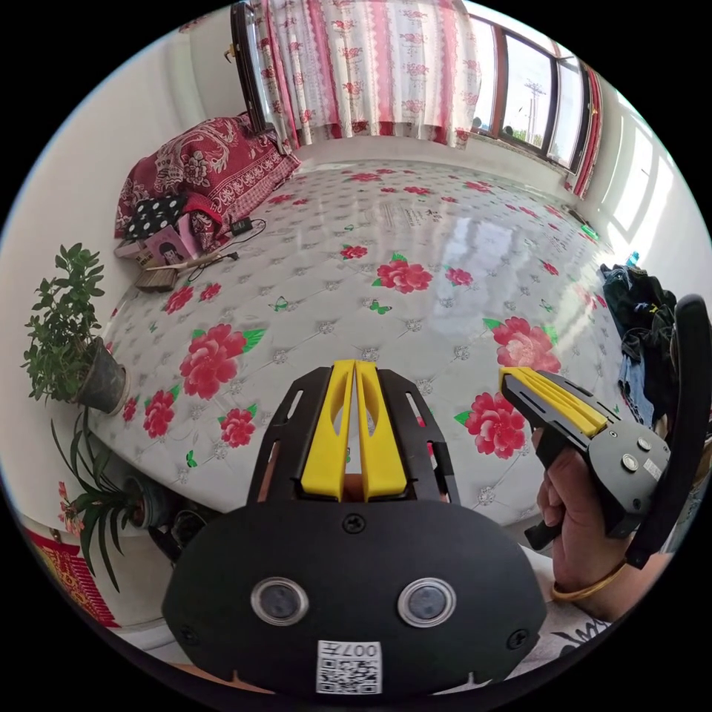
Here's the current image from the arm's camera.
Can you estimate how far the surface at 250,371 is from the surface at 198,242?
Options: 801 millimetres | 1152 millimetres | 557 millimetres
801 millimetres
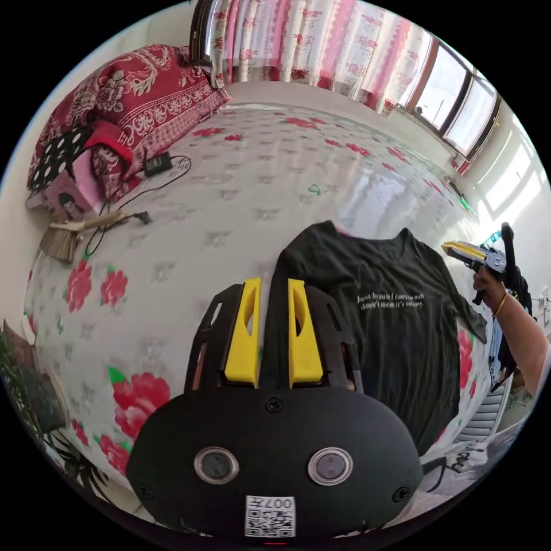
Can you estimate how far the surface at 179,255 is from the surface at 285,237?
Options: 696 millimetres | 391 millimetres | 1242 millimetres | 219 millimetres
219 millimetres
